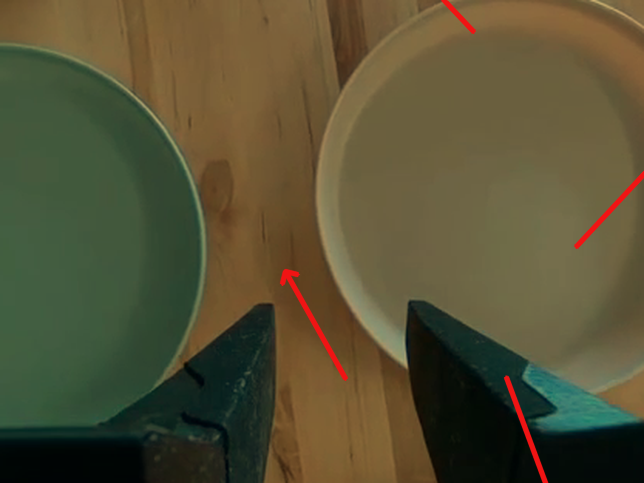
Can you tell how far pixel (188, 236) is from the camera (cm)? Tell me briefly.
I'd say 22.2 centimeters.
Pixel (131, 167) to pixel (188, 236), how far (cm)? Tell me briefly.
About 4.4 centimeters.
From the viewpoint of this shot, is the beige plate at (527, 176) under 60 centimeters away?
Yes
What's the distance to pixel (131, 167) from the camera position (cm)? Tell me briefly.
About 23.0 centimeters.
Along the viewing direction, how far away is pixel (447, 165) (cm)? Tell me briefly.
The depth is 24.4 centimeters.
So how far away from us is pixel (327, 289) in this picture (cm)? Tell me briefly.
That's 24.0 centimeters.
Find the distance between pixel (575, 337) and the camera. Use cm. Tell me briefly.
24.6 centimeters, roughly.
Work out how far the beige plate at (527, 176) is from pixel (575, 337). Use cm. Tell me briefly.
Roughly 8.0 centimeters in a straight line.
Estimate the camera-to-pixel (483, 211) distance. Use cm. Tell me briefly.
I'd estimate 24.5 centimeters.
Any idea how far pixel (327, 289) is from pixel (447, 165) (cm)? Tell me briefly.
Roughly 8.2 centimeters.
